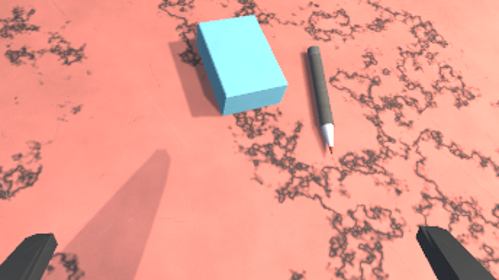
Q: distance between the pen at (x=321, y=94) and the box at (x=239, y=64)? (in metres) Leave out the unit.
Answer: 0.068
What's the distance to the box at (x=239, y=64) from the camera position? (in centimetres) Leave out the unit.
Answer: 25.5
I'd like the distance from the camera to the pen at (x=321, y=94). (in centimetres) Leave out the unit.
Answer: 27.5
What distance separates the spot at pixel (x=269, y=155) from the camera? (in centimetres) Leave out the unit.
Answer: 25.5
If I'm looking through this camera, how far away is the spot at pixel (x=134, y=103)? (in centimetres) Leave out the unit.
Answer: 25.6
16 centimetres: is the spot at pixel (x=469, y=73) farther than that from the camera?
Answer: yes
